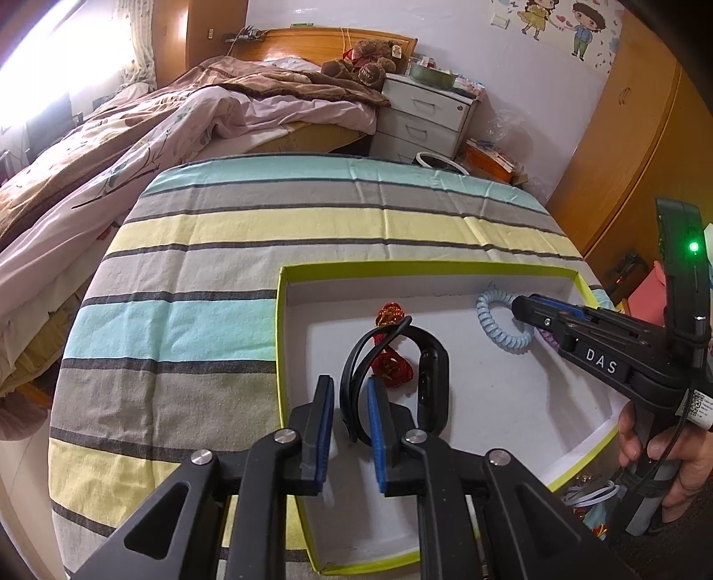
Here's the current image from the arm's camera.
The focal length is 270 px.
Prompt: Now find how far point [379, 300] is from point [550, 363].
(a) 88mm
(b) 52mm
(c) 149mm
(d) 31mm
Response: (c)

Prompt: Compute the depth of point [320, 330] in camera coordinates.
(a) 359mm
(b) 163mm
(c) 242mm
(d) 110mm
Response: (b)

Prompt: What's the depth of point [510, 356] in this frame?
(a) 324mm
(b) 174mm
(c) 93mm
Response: (b)

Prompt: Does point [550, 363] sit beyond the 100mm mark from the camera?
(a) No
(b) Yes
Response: (b)

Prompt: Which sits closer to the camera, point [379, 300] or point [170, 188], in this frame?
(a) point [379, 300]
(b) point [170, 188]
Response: (a)

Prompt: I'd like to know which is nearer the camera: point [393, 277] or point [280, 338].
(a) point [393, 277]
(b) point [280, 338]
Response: (b)

